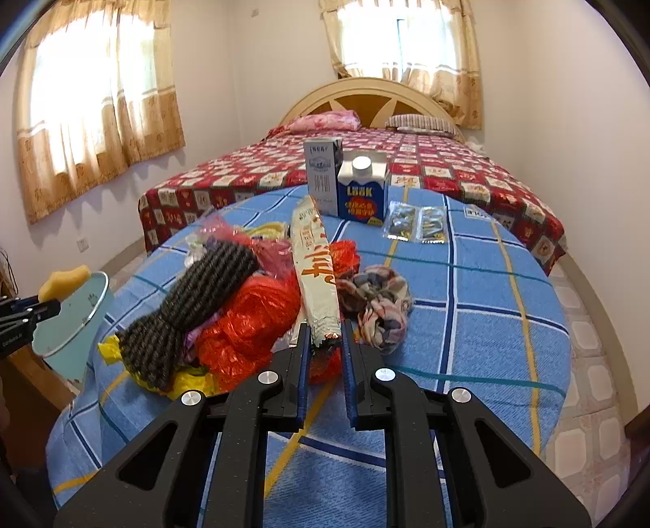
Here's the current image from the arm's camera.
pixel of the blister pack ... column 412, row 219
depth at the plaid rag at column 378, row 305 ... 19 cm
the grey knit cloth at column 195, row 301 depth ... 15 cm
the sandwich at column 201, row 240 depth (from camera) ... not in frame
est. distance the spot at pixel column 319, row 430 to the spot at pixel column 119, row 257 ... 211 cm
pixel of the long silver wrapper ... column 315, row 263
